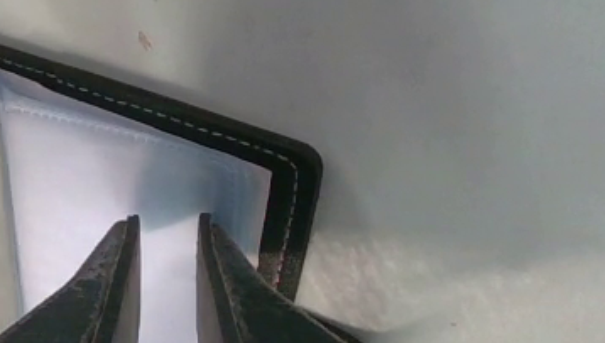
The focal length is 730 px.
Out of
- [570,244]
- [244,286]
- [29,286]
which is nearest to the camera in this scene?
[244,286]

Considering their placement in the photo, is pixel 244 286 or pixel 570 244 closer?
pixel 244 286

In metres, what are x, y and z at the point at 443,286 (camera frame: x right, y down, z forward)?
(0.025, 0.021, 0.141)

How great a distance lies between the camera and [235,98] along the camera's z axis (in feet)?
0.446

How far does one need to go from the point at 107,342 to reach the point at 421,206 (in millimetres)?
67

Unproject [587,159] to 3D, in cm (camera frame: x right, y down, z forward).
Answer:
(4.2, -0.2, 11.9)

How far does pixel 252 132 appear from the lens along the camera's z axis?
137mm

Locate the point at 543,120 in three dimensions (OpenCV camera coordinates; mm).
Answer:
(36, -8, 118)

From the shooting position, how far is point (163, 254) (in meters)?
0.158

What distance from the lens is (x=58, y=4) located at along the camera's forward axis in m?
0.140

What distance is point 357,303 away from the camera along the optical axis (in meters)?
0.151

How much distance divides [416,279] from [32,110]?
88 mm

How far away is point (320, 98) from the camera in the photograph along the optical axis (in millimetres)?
130

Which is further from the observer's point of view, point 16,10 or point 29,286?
point 29,286

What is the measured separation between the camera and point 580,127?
0.383 ft

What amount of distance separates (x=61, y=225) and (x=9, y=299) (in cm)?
3.3

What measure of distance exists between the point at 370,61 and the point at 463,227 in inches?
1.32

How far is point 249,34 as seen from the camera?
12.8 cm

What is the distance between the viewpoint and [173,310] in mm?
164

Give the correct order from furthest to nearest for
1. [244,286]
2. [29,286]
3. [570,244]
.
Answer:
[29,286], [570,244], [244,286]

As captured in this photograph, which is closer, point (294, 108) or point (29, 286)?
point (294, 108)

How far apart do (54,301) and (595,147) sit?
83 mm

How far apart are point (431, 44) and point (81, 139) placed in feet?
0.252
